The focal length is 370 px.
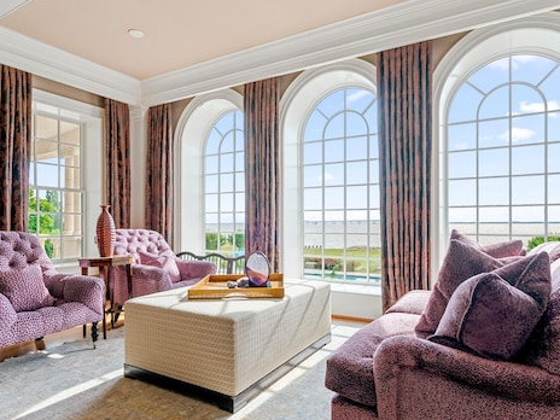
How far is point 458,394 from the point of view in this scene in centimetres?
120

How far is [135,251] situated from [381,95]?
122 inches

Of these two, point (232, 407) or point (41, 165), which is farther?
point (41, 165)

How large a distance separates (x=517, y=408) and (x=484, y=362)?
0.51 ft

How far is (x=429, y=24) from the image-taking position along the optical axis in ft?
11.1

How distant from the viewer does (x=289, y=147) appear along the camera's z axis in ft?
15.2

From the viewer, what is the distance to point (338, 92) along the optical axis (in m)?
4.55

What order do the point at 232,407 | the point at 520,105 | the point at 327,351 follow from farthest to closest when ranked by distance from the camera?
1. the point at 520,105
2. the point at 327,351
3. the point at 232,407

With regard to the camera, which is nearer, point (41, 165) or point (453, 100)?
point (453, 100)

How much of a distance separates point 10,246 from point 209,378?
7.04 feet

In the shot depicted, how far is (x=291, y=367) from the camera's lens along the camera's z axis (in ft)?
8.30

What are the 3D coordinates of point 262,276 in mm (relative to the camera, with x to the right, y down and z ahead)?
(-116, 472, 2636)

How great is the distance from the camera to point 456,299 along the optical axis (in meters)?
1.39

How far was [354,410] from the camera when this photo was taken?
1408 millimetres

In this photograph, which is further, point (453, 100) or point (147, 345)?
point (453, 100)

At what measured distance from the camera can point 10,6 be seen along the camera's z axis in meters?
3.10

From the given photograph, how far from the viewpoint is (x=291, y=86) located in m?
4.34

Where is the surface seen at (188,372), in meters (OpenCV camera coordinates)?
(-0.51, 0.93, 2.17)

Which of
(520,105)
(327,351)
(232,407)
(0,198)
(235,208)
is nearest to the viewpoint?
(232,407)

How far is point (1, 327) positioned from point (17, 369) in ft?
1.35

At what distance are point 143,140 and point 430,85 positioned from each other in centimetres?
405

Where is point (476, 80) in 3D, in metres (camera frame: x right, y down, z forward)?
(1.97, -1.30, 3.62)

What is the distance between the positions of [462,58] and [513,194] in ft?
4.50
